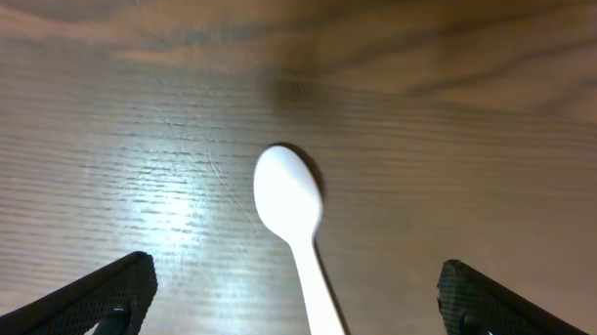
distance from camera to the spot at x=7, y=197?

It's 168 millimetres away.

Based on this photo, what's the distance between the spot at x=142, y=9 and the spot at x=285, y=280?

They're about 159 millimetres apart.

87 millimetres: is the spot at x=268, y=172 farther than that from the camera?

yes

